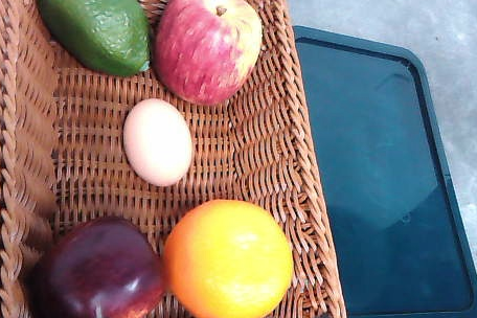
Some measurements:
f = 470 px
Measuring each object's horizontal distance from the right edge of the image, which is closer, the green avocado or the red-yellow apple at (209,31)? The red-yellow apple
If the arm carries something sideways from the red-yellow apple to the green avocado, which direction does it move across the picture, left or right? Left
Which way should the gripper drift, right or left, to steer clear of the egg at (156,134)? Right
